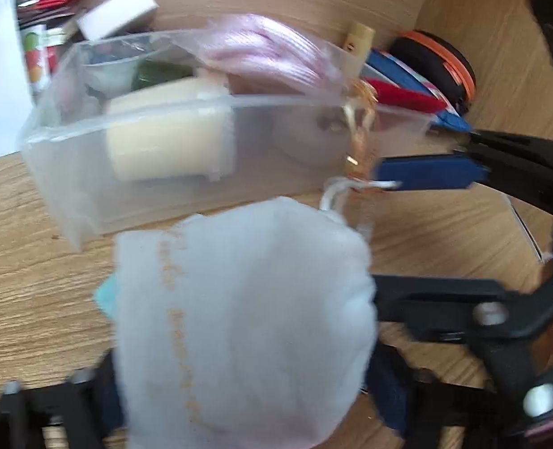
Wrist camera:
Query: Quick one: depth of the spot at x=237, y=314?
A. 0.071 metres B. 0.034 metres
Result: A
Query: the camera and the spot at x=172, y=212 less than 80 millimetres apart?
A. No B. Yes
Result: A
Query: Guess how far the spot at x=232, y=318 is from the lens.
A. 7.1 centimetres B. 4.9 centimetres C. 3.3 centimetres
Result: A
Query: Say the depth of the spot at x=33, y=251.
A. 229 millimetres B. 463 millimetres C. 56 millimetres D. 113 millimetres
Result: D
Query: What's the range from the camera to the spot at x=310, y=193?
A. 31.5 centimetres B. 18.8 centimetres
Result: B
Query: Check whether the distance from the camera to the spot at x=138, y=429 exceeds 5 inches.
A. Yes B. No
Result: B
